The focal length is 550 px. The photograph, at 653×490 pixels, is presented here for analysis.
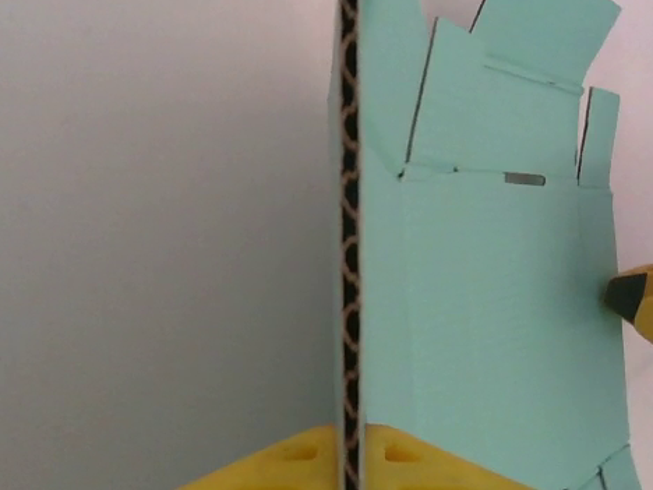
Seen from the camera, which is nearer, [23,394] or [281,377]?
[23,394]

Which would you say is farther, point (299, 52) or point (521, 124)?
point (521, 124)

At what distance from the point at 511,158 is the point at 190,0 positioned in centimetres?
14.6

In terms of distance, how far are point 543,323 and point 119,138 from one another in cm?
18.8

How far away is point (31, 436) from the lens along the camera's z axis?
11.0cm

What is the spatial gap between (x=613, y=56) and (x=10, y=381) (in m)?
0.400

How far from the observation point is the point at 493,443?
204 millimetres

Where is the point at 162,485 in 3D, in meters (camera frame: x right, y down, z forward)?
(-0.037, 0.055, 0.126)

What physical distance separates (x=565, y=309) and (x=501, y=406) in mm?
67

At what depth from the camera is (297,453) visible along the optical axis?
0.080 metres

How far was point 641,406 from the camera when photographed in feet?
1.041

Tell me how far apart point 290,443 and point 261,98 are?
108 mm

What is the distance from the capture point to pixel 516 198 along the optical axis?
233 mm

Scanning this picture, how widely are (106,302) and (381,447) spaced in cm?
7.3

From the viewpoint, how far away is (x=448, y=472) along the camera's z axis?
0.237 ft

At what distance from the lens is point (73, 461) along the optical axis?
0.114 meters

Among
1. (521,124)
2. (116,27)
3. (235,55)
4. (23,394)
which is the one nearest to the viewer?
(23,394)

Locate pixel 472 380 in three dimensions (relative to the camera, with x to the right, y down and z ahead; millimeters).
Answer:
(54, 50, 200)

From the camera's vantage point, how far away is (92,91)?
128 mm

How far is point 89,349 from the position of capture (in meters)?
0.120

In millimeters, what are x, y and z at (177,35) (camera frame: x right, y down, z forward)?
(-39, -55, 145)

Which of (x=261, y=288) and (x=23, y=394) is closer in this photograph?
(x=23, y=394)

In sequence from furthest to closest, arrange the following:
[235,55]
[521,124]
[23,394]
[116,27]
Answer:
[521,124], [235,55], [116,27], [23,394]
